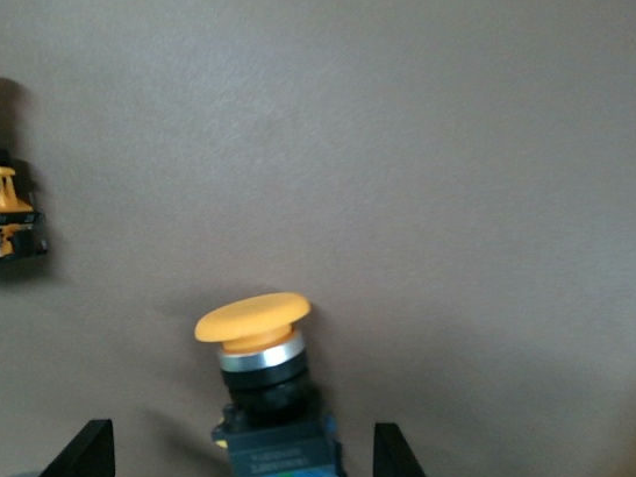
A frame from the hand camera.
<question>How far does the camera sit from the yellow button at 270,414? In centimetres, please. No need to be exact. Digits only.</question>
<answer>14</answer>
<question>Given the wrist camera frame, should the end effector be moved up or down to point directly at the yellow button at 270,414?</question>
<answer>up</answer>
